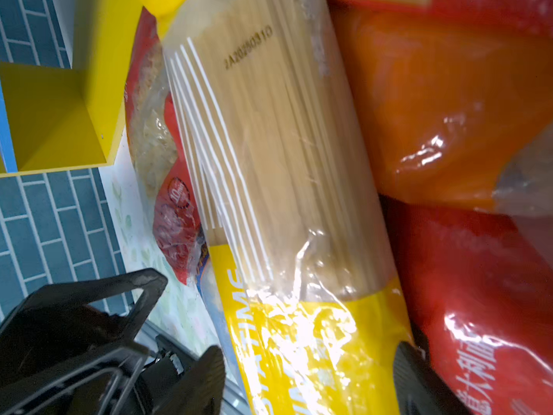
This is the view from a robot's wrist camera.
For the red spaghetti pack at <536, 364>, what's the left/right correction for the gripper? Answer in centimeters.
Best guess: 8.5 cm right.
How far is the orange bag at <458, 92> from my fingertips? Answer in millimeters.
The fingertips are 100 mm from the orange bag at <458, 92>.
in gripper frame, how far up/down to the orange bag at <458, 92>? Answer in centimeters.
The gripper's vertical error to the orange bag at <458, 92>, expressed in its own frame, is 8.0 cm up.
